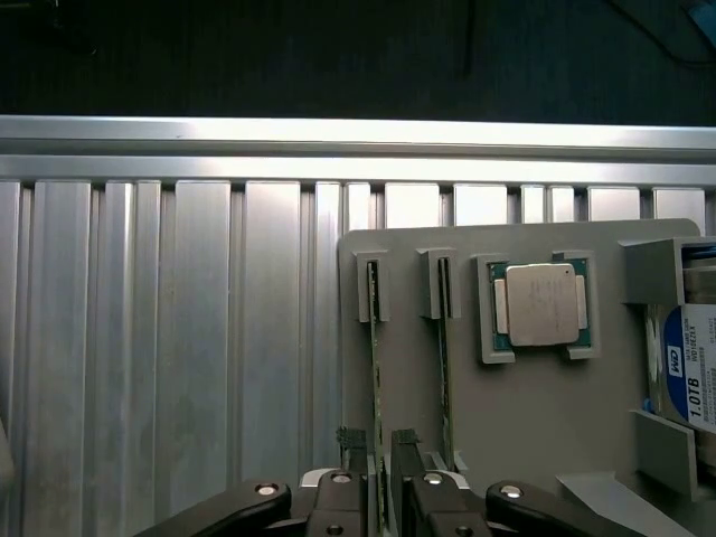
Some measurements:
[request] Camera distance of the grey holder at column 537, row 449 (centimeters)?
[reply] 24.1 cm from the camera.
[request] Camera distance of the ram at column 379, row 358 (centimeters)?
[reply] 23.9 cm from the camera.
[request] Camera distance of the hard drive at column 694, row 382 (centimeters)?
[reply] 20.8 cm from the camera.
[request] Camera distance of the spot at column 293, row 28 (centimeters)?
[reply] 114.0 cm from the camera.
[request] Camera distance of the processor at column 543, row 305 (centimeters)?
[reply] 23.0 cm from the camera.
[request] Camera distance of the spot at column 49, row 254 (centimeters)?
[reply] 24.4 cm from the camera.
